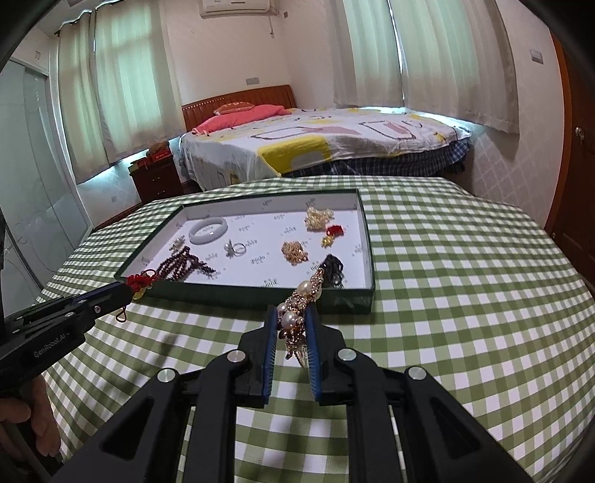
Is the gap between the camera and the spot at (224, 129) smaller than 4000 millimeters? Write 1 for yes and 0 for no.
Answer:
1
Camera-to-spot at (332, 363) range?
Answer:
Around 70 millimeters.
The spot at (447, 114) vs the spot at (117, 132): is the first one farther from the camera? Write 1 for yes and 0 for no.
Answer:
0
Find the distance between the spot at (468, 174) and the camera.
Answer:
About 1252 millimeters.
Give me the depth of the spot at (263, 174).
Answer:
Approximately 587 millimeters.
